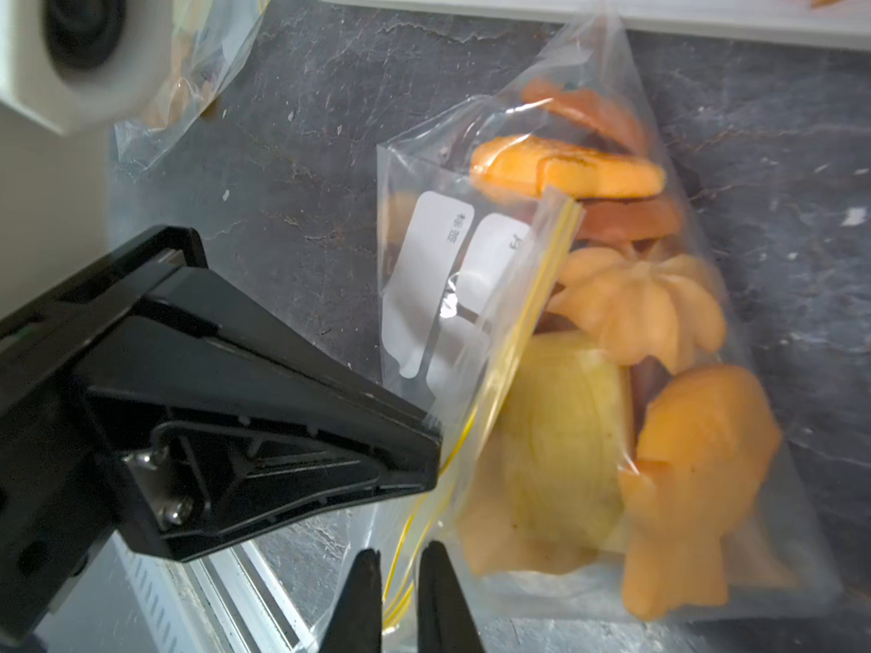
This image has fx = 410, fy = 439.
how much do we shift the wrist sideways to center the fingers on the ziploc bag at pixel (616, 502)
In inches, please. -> 2.2 in right or so.
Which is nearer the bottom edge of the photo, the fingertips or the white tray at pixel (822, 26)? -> The fingertips are nearer the bottom of the photo than the white tray at pixel (822, 26).
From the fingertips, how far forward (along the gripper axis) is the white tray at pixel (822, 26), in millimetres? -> 74 mm.
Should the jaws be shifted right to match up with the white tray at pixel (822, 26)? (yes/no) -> yes
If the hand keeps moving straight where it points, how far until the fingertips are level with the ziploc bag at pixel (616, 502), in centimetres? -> 1.3 cm ahead.
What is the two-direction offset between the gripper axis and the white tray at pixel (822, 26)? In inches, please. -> Shift 4.6 in right and 4.4 in up.
